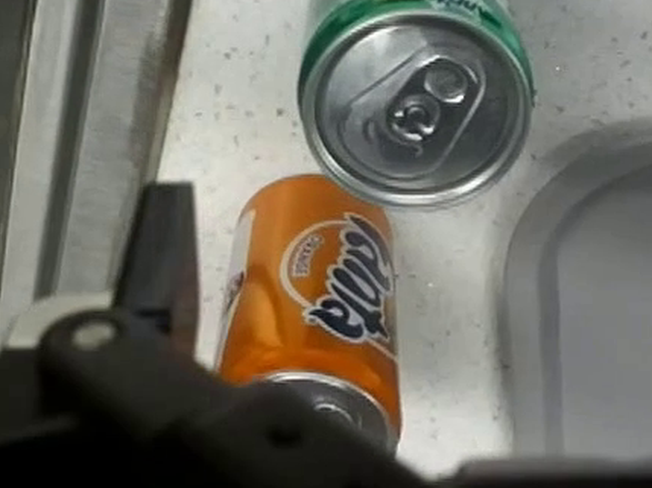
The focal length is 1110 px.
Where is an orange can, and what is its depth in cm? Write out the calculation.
Pixel: (307, 295)
Edges: (226, 296), (393, 316)
Apparent span = sqrt((393 - 226)**2 + (316 - 296)**2) = 168 px
Physical span ~ 5.2 cm
Distance = focal length * physical span / apparent span = 1110 * 5.2 / 168 = 34.4 cm
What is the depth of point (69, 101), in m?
0.386
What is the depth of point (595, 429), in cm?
43.6
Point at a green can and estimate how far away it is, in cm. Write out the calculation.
Pixel: (415, 75)
Edges: (310, 29), (528, 59)
Apparent span = sqrt((528 - 310)**2 + (59 - 29)**2) = 220 px
Physical span ~ 5.2 cm
Distance = focal length * physical span / apparent span = 1110 * 5.2 / 220 = 26.2 cm
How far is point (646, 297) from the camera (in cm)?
40.6
